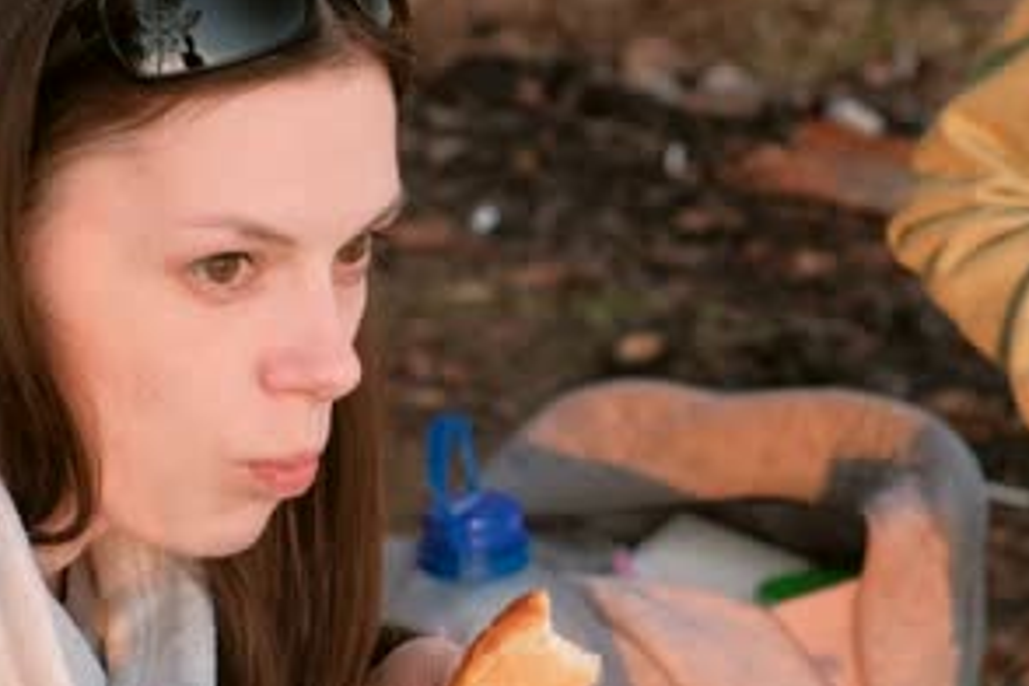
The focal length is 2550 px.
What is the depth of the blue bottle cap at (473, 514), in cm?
339.3
